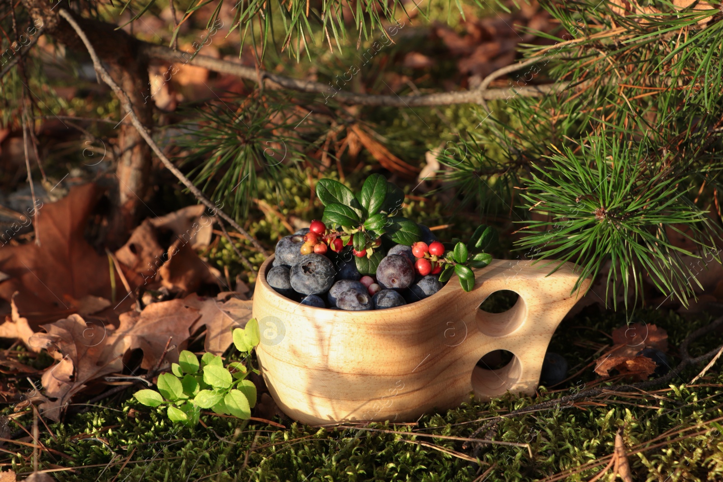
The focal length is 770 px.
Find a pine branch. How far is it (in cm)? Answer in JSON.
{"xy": [149, 138], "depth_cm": 36.8}
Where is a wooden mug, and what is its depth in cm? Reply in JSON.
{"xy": [408, 345], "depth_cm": 30.9}
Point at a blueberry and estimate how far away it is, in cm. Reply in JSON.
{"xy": [312, 274], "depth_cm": 31.5}
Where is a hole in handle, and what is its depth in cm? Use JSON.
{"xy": [501, 314], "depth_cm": 35.1}
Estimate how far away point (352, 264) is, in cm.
33.2
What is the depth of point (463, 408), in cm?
33.5
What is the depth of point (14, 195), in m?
0.489
